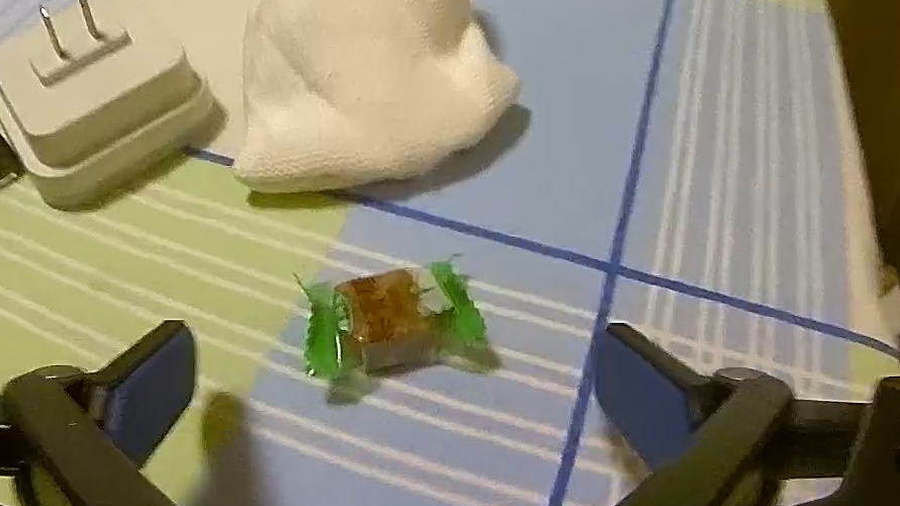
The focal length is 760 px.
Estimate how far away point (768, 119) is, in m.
0.25
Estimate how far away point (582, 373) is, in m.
0.18
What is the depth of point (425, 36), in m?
0.23
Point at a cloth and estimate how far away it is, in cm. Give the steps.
Position in the image: (370, 67)
Opposite edges: (243, 57), (481, 29)
Span in the image = √((481 − 243)² + (57 − 29)²) = 240 px
True span ≈ 7.4 cm
Distance from the camera = focal length × true span / span in the image = 760 × 7.4 / 240 = 23.4 cm
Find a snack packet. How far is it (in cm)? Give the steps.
Position in the image: (392, 318)
Opposite edges: (305, 334), (474, 305)
Span in the image = √((474 − 305)² + (334 − 305)²) = 171 px
True span ≈ 4.0 cm
Distance from the camera = focal length × true span / span in the image = 760 × 4.0 / 171 = 17.8 cm
